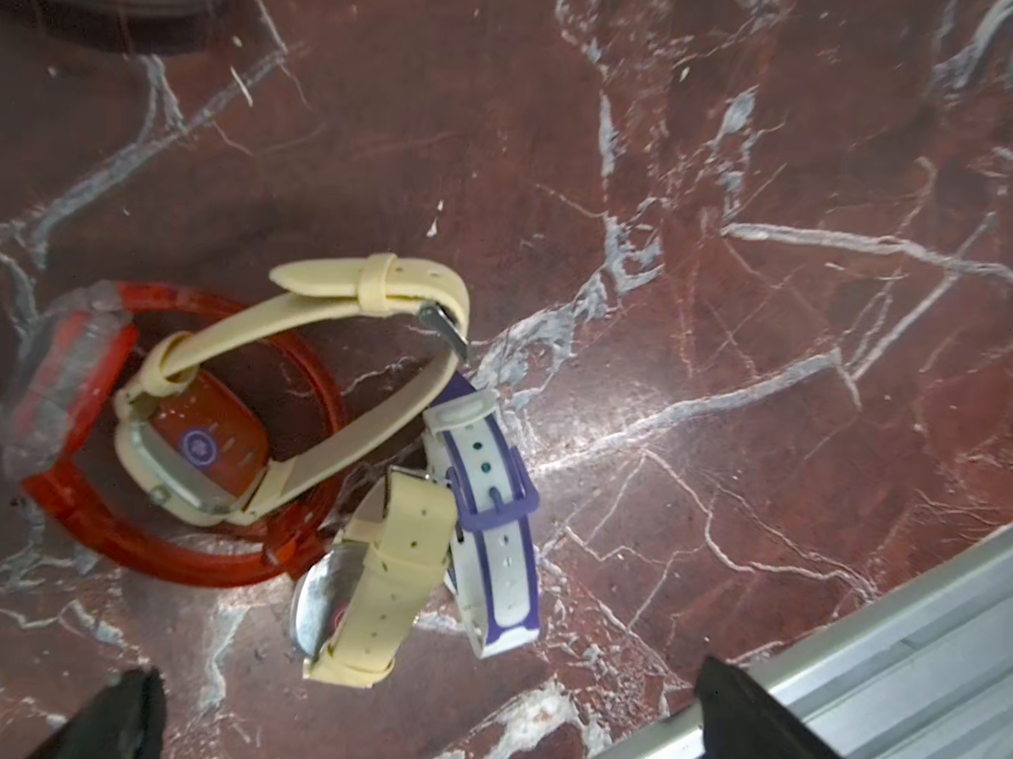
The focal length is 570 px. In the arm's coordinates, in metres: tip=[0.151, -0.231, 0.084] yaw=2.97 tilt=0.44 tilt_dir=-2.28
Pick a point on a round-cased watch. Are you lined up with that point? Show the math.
Round-cased watch: pixel (389, 559)
Where the gripper would land: (397, 605)
Error right in the image ≈ -0.003 m
Error up in the image ≈ 0.011 m
Image right, in the arm's axes = (cos(yaw), sin(yaw)) = (cos(2.97), sin(2.97)) = (-0.985, 0.171)
Image up, in the arm's axes = (-sin(yaw), cos(yaw)) = (-0.171, -0.985)
Move = error right × image right + error up × image up = -0.003 × (-0.985, 0.171) + 0.011 × (-0.171, -0.985) = (0.001, -0.011) m
Target = tip + move = (0.151, -0.231) + (0.001, -0.011) = (0.152, -0.242) m
Length of the move = √(0.001² + (-0.011)²) = 0.011 m
Lined up (within 0.02 m)? 0.011 < 0.02, so yes
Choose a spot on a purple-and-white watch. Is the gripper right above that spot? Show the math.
Purple-and-white watch: pixel (486, 534)
Where the gripper would land: (397, 605)
Error right in the image ≈ 0.021 m
Error up in the image ≈ 0.011 m
Image right, in the arm's axes = (cos(yaw), sin(yaw)) = (cos(2.97), sin(2.97)) = (-0.985, 0.171)
Image up, in the arm's axes = (-sin(yaw), cos(yaw)) = (-0.171, -0.985)
Move = error right × image right + error up × image up = 0.021 × (-0.985, 0.171) + 0.011 × (-0.171, -0.985) = (-0.023, -0.007) m
Target = tip + move = (0.151, -0.231) + (-0.023, -0.007) = (0.128, -0.238) m
Length of the move = √((-0.023)² + (-0.007)²) = 0.024 m
Lined up (within 0.02 m)? 0.024 ≥ 0.02, so no
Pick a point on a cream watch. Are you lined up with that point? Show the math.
Cream watch: pixel (198, 445)
Where the gripper would land: (397, 605)
Error right in the image ≈ -0.043 m
Error up in the image ≈ 0.030 m
Image right, in the arm's axes = (cos(yaw), sin(yaw)) = (cos(2.97), sin(2.97)) = (-0.985, 0.171)
Image up, in the arm's axes = (-sin(yaw), cos(yaw)) = (-0.171, -0.985)
Move = error right × image right + error up × image up = -0.043 × (-0.985, 0.171) + 0.030 × (-0.171, -0.985) = (0.037, -0.037) m
Target = tip + move = (0.151, -0.231) + (0.037, -0.037) = (0.188, -0.268) m
Length of the move = √(0.037² + (-0.037)²) = 0.052 m
Lined up (within 0.02 m)? 0.052 ≥ 0.02, so no
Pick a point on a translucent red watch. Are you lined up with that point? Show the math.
Translucent red watch: pixel (75, 390)
Where the gripper would land: (397, 605)
Error right in the image ≈ -0.064 m
Error up in the image ≈ 0.045 m
Image right, in the arm's axes = (cos(yaw), sin(yaw)) = (cos(2.97), sin(2.97)) = (-0.985, 0.171)
Image up, in the arm's axes = (-sin(yaw), cos(yaw)) = (-0.171, -0.985)
Move = error right × image right + error up × image up = -0.064 × (-0.985, 0.171) + 0.045 × (-0.171, -0.985) = (0.055, -0.055) m
Target = tip + move = (0.151, -0.231) + (0.055, -0.055) = (0.206, -0.286) m
Length of the move = √(0.055² + (-0.055)²) = 0.078 m
Lined up (within 0.02 m)? 0.078 ≥ 0.02, so no
